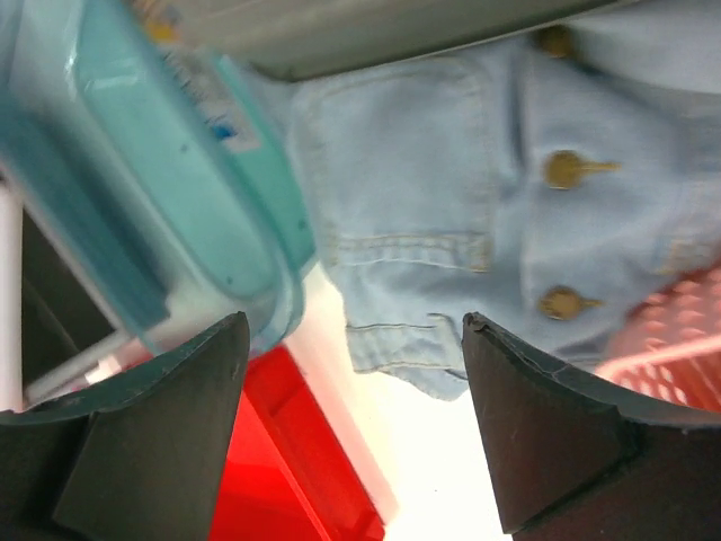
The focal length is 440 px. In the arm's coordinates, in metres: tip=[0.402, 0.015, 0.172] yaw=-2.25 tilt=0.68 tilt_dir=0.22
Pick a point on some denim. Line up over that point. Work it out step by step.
Denim: pixel (451, 192)
Going straight down, the gripper lands at: (475, 213)
Error right in the image ~ -0.015 m
Error up in the image ~ 0.010 m
Image right, in the arm's axes = (cos(yaw), sin(yaw)) = (cos(-2.25), sin(-2.25)) = (-0.628, -0.778)
Image up, in the arm's axes = (-sin(yaw), cos(yaw)) = (0.778, -0.628)
Move = error right * image right + error up * image up = -0.015 * (-0.628, -0.778) + 0.010 * (0.778, -0.628) = (0.017, 0.005) m
Target = tip + move = (0.402, 0.015) + (0.017, 0.005) = (0.419, 0.020) m
Length of the move = sqrt(0.017**2 + 0.005**2) = 0.018 m
Lined up to begin with (within 0.02 m)? 0.018 < 0.02, so yes
